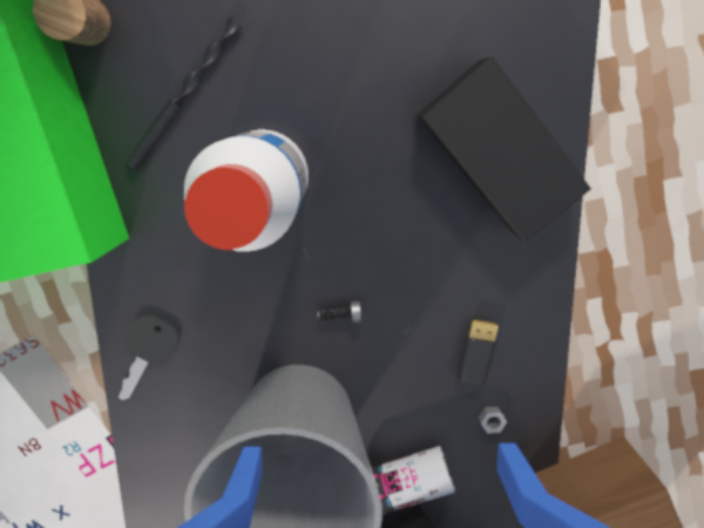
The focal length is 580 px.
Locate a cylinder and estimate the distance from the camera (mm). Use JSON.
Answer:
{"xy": [73, 19], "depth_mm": 253}

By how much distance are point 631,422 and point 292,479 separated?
201 mm

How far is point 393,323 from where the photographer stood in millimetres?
323

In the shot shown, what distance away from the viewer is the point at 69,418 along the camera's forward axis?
337 millimetres

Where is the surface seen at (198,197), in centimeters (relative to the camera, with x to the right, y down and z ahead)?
(-5.5, -2.4, 20.6)

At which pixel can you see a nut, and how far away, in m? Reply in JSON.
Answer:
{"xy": [492, 425], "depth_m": 0.337}

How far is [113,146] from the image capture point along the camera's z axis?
0.295 metres

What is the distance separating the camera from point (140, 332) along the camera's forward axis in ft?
1.047

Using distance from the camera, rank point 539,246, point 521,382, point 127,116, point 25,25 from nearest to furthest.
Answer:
point 25,25 < point 127,116 < point 539,246 < point 521,382

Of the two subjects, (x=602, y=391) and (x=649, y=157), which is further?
(x=602, y=391)

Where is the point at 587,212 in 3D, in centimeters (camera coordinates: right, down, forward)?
(12.5, -2.7, 30.6)

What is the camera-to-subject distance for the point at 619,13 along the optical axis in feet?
0.918

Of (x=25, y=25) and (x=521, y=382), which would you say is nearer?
(x=25, y=25)

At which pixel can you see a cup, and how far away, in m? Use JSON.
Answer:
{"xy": [292, 462], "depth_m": 0.336}

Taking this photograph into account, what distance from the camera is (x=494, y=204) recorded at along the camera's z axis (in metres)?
0.276

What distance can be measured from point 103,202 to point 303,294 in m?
0.112

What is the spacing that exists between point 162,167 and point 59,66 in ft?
0.211

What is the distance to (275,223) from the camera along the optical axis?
229 millimetres

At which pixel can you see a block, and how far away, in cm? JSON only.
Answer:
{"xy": [612, 487], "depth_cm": 31.2}

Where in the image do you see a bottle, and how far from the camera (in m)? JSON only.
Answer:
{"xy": [245, 190], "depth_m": 0.206}

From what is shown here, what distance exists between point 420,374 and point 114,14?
0.803 feet

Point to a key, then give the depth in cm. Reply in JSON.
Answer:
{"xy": [147, 347], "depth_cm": 32.2}

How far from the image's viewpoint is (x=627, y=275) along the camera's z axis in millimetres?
316
